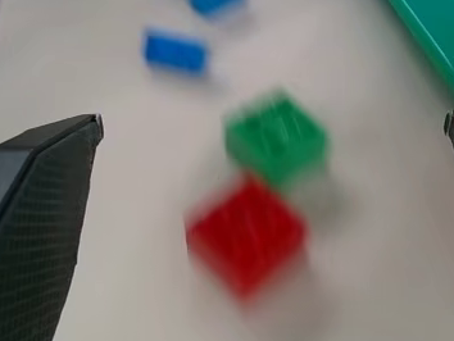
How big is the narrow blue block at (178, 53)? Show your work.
Actual span ≈ 3.2 cm
Edges: (144, 46), (205, 59)
Span in pixels = √((205 − 144)² + (59 − 46)²) = 62 px
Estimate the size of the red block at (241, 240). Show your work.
Actual span ≈ 3.2 cm
Edges: (211, 267), (283, 203)
Span in pixels = √((283 − 211)² + (267 − 203)²) = 96 px
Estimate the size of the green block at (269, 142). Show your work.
Actual span ≈ 3.6 cm
Edges: (235, 161), (313, 119)
Span in pixels = √((313 − 235)² + (161 − 119)²) = 89 px
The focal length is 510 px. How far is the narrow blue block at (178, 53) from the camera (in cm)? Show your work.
Depth = focal length × actual span / span in pixels = 510 × 3.2 / 62 = 26.3 cm
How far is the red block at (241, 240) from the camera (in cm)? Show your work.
Depth = focal length × actual span / span in pixels = 510 × 3.2 / 96 = 17.0 cm
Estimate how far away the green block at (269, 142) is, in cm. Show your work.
Depth = focal length × actual span / span in pixels = 510 × 3.6 / 89 = 20.6 cm
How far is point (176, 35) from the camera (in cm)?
27.4
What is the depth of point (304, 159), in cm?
20.0
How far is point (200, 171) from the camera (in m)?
0.21
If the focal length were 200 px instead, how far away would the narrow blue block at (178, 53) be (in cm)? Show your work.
Depth = focal length × actual span / span in pixels = 200 × 3.2 / 62 = 10.3 cm
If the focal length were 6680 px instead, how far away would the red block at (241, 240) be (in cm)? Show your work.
Depth = focal length × actual span / span in pixels = 6680 × 3.2 / 96 = 222.7 cm
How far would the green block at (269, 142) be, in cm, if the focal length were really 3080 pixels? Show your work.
Depth = focal length × actual span / span in pixels = 3080 × 3.6 / 89 = 124.6 cm
